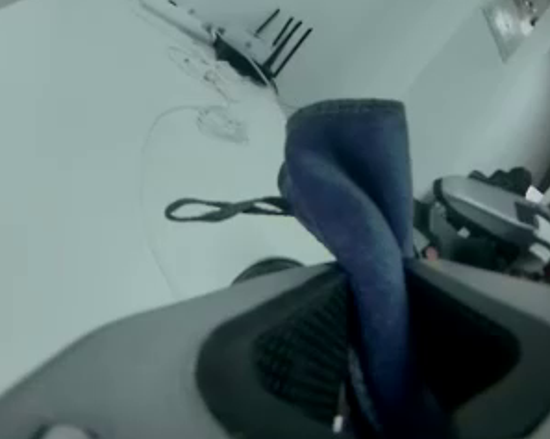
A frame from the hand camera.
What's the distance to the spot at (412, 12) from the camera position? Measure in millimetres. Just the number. 834
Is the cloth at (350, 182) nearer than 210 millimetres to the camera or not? Yes
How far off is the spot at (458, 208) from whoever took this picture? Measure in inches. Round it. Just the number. 6
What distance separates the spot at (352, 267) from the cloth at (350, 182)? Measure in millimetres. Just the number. 32
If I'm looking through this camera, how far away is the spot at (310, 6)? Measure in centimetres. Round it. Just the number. 78
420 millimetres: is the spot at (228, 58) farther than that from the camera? Yes
